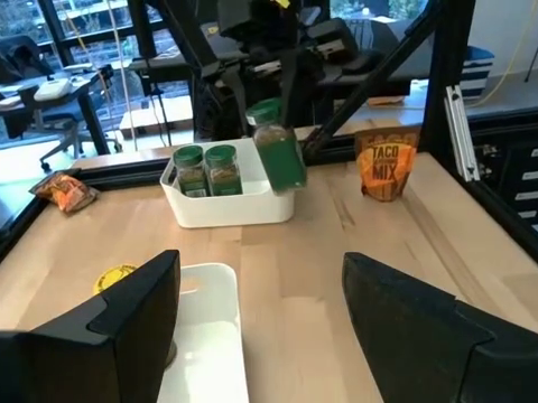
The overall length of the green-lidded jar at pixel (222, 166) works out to 72 millimetres.
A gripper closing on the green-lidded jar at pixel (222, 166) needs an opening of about 43 millimetres.
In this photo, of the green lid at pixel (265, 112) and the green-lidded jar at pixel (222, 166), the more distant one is the green-lidded jar.
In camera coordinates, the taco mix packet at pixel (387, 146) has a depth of 491 millimetres.
